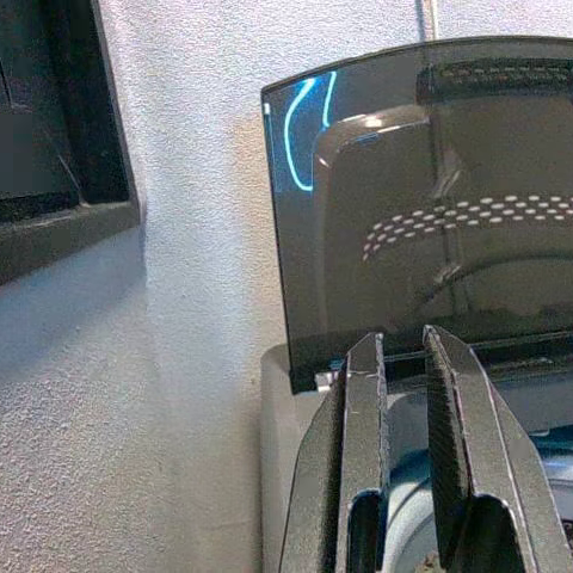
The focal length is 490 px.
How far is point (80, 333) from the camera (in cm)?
39.3
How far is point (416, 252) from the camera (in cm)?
48.5
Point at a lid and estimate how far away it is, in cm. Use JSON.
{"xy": [485, 188], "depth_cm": 47.7}
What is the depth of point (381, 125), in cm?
44.5
